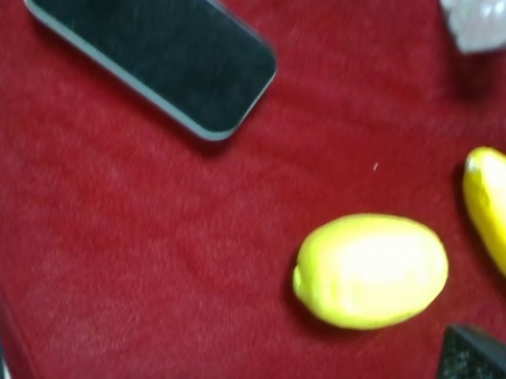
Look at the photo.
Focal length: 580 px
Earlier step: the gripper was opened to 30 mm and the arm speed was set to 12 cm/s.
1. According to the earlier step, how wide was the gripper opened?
The gripper was opened to 30 mm.
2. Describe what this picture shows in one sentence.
A lemon and a flat, black, phone-like object with a silvery edge lie on a red cloth, with a long yellow object, a pale object and a dark object partly visible along the right side.
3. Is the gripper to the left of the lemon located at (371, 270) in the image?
yep
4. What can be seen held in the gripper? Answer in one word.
Nothing
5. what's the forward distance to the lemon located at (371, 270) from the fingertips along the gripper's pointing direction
163 mm along the approach axis.
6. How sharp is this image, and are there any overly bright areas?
The image is somewhat soft and blurry, with an overexposed bright patch on the lemon.
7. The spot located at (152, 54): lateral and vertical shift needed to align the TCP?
The move is 21 mm to the left and 40 mm up.
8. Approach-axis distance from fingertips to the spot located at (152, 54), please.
About 207 mm, forward only.
